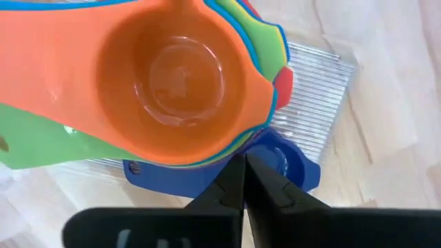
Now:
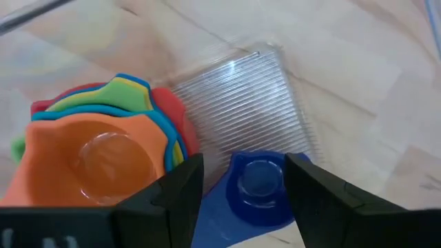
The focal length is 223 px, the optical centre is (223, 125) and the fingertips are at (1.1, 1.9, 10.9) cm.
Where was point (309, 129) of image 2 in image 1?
[326, 147]
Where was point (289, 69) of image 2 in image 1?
[350, 93]
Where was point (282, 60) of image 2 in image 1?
[354, 81]
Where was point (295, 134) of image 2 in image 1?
[313, 145]
